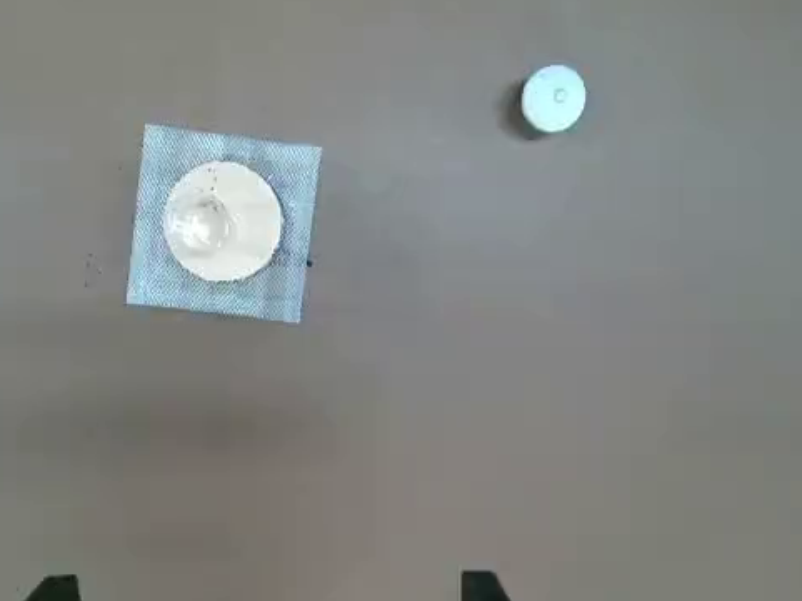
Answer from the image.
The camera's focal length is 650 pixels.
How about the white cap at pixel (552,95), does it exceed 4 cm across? yep
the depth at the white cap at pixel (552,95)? About 0.522 m from the camera.
